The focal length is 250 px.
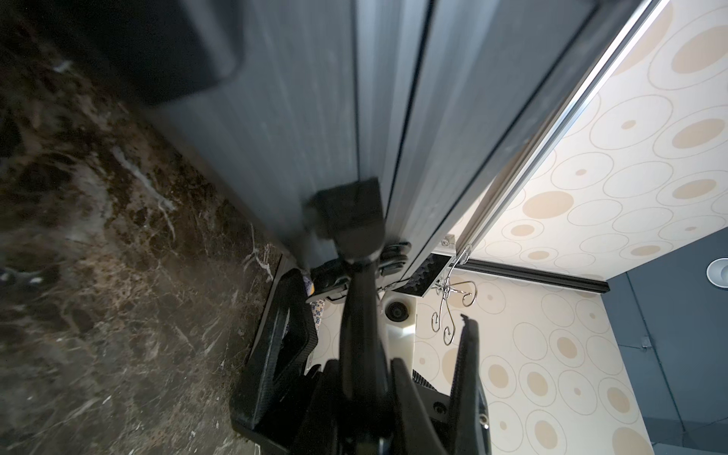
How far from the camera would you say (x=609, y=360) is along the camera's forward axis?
77.0 centimetres

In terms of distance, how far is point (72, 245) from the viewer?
108 millimetres

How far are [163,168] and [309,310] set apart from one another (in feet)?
0.392

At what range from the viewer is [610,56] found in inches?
13.77

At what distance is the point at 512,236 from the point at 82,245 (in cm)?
86.4

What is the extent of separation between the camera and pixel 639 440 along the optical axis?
26.35 inches

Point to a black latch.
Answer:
(345, 209)

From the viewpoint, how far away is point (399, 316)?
22.3 cm

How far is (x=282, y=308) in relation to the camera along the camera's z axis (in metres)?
0.143

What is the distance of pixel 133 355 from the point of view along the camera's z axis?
14.5 cm

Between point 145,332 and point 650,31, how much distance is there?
0.636m

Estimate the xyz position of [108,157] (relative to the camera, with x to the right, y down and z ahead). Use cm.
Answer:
(-11.7, -3.0, 11.8)

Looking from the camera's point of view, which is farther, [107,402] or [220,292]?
[220,292]

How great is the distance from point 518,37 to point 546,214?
0.774 meters

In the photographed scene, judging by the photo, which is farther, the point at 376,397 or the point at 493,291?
the point at 493,291

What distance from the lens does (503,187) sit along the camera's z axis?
1.995 feet

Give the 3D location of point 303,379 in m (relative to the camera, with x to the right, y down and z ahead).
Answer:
(-0.041, 0.101, 0.181)

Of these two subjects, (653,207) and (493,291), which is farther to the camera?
(493,291)
